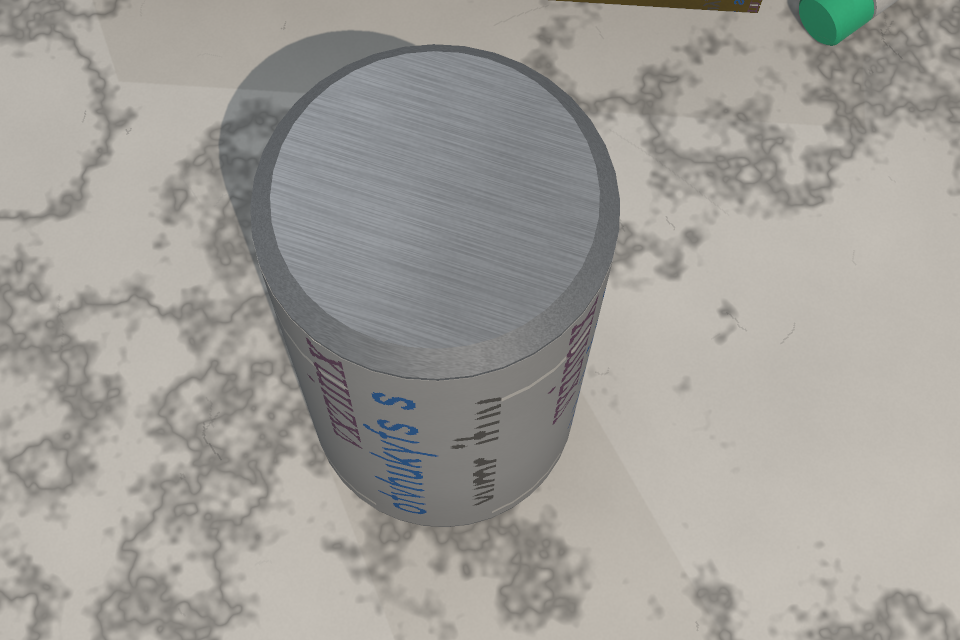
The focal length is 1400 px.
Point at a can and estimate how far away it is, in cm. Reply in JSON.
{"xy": [437, 273], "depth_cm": 24.0}
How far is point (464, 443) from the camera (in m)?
0.28
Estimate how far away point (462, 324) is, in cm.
23.7
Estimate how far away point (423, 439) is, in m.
0.27
